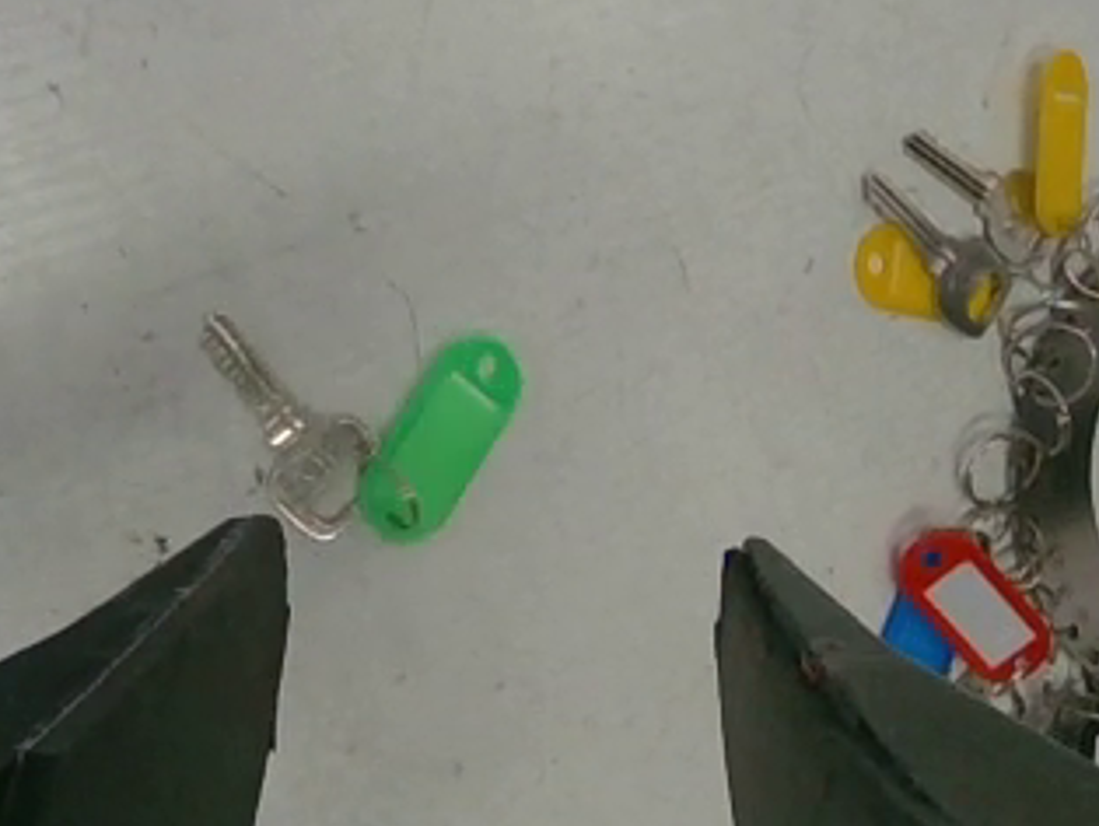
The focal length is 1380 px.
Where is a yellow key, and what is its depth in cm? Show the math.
Location: (1058, 89)
Endpoints: (1055, 236), (1062, 51)
Apparent span = sqrt((1062 - 1055)^2 + (236 - 51)^2) = 185 px
Actual span ≈ 4.9 cm
Depth = focal length * actual span / apparent span = 1380 * 4.9 / 185 = 36.6 cm
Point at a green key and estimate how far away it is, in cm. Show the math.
Location: (460, 404)
Endpoints: (380, 535), (500, 341)
Apparent span = sqrt((500 - 380)^2 + (535 - 341)^2) = 228 px
Actual span ≈ 5.0 cm
Depth = focal length * actual span / apparent span = 1380 * 5.0 / 228 = 30.3 cm
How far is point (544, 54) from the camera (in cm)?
30.8
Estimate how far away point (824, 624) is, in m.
0.115
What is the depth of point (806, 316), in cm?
34.0
